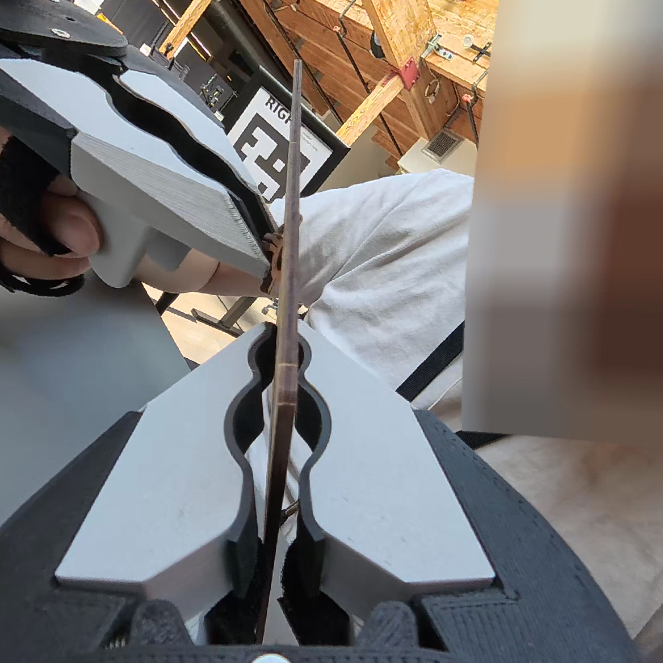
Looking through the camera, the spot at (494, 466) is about 32 centimetres away.
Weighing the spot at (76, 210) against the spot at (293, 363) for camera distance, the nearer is the spot at (293, 363).
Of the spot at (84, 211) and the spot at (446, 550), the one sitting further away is the spot at (84, 211).
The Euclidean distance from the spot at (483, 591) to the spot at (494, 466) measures 28 centimetres.
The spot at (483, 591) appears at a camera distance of 6 centimetres.
